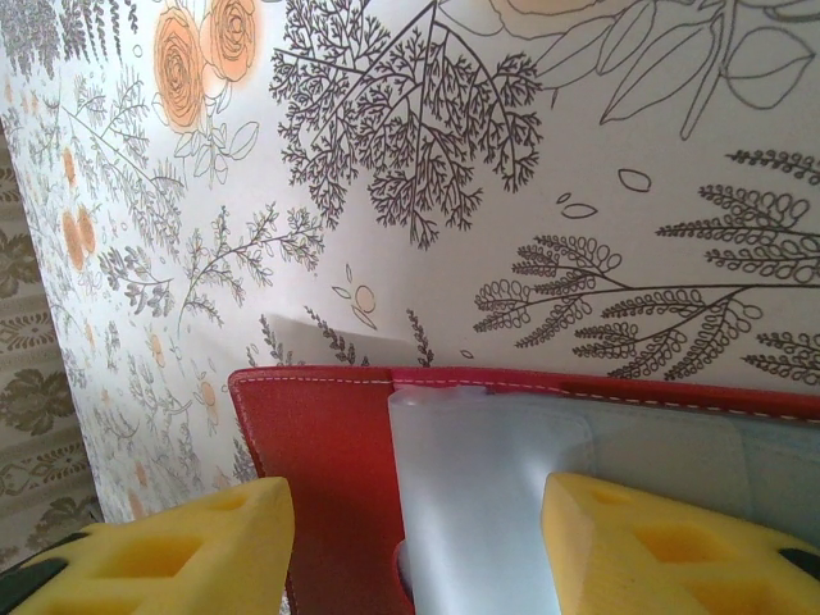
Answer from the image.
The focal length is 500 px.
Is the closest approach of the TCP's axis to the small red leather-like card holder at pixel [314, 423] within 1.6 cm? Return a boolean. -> False
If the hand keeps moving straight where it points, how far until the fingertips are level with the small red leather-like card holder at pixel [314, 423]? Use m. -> Around 0.040 m.
